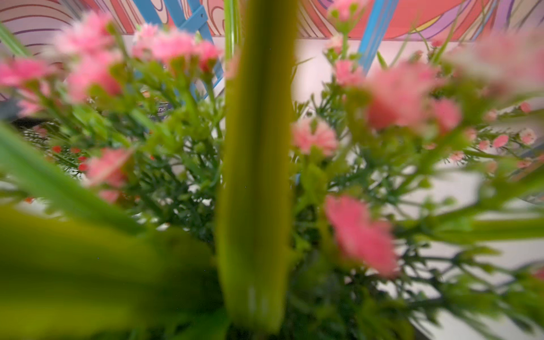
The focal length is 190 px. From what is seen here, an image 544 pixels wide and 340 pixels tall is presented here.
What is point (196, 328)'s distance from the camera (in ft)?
0.199

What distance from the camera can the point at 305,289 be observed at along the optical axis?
6.5 centimetres

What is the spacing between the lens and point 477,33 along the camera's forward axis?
41.8 centimetres

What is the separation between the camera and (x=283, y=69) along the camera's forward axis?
0.175ft

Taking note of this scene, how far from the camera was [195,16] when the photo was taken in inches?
12.85

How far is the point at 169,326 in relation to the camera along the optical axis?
0.058m

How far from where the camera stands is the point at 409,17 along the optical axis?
0.426 meters

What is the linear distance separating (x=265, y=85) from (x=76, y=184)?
0.180 feet

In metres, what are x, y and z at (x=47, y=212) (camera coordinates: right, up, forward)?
(-0.052, -0.009, 0.046)

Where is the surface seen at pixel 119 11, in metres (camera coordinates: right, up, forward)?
(-0.429, 0.445, 0.571)

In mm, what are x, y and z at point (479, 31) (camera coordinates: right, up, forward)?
(475, 281, 416)

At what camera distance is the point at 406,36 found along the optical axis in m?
0.449

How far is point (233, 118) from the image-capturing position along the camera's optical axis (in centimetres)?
4.8
